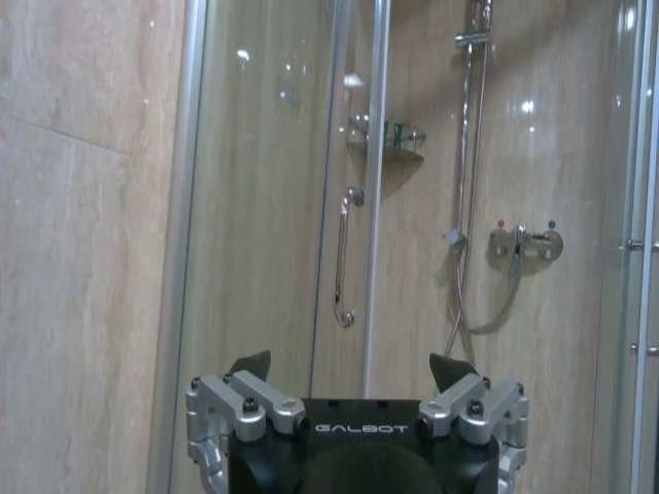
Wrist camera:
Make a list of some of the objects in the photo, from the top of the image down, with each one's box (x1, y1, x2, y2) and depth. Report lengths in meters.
chrome shower rail: [445, 0, 493, 361], 1.190 m
glass shower door: [311, 0, 390, 398], 0.514 m
corner shower shelf: [347, 119, 426, 164], 1.291 m
small green bottle: [393, 123, 404, 149], 1.290 m
chrome door handle: [334, 186, 365, 328], 0.508 m
silver shower hose: [445, 252, 522, 356], 1.081 m

